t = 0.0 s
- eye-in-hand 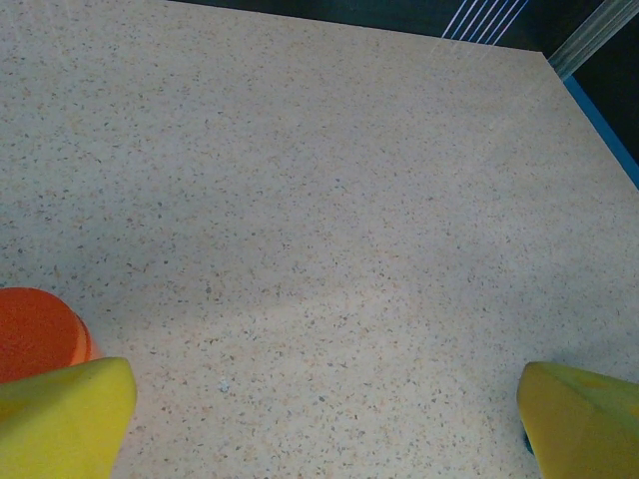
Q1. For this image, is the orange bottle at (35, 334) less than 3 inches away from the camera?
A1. no

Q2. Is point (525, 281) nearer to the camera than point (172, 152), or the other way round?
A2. point (172, 152)

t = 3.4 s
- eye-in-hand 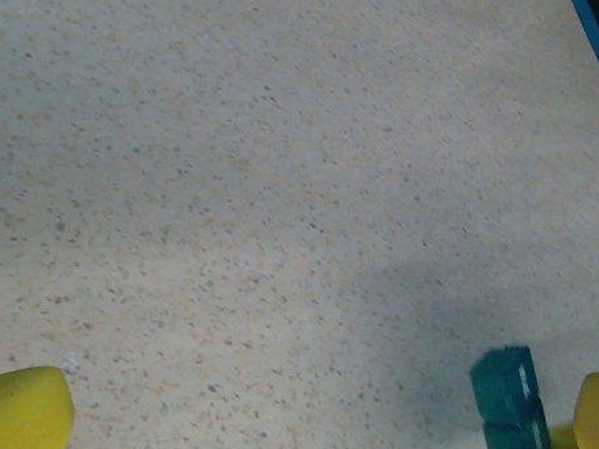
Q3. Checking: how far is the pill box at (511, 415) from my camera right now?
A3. 9 inches

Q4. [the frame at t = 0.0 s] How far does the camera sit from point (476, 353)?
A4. 14 inches

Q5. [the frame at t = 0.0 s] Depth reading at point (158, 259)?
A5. 12 inches

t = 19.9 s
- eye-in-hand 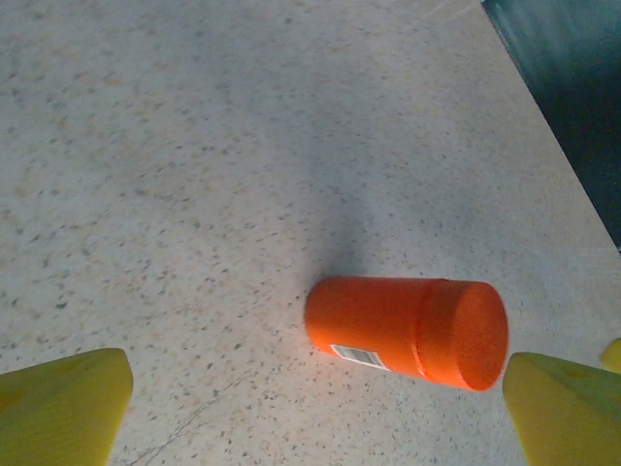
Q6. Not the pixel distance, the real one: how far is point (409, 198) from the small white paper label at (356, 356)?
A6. 6 inches

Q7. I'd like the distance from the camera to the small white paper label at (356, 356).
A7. 8 inches

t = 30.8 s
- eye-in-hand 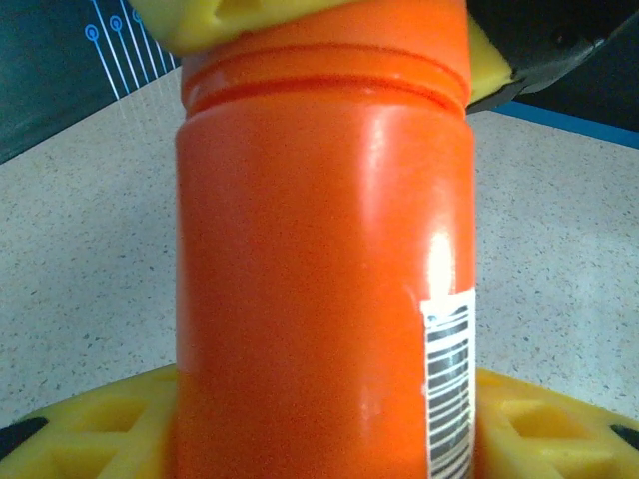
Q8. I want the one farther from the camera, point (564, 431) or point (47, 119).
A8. point (47, 119)

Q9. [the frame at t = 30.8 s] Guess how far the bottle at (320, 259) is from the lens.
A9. 2 inches

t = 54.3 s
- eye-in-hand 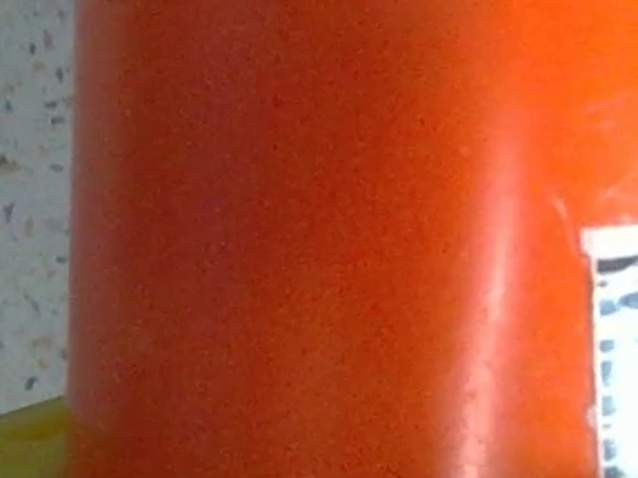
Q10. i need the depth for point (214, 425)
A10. 2 inches

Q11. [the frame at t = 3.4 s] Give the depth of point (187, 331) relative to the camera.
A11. 11 inches

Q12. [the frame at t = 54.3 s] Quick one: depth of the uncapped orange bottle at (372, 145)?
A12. 2 inches

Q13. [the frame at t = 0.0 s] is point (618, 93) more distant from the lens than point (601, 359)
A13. yes

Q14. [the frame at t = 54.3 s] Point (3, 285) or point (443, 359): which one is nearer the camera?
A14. point (443, 359)

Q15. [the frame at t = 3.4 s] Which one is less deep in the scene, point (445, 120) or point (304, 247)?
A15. point (304, 247)

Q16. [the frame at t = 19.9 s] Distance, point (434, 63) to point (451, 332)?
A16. 11 inches

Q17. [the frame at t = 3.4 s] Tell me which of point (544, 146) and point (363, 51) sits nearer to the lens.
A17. point (363, 51)

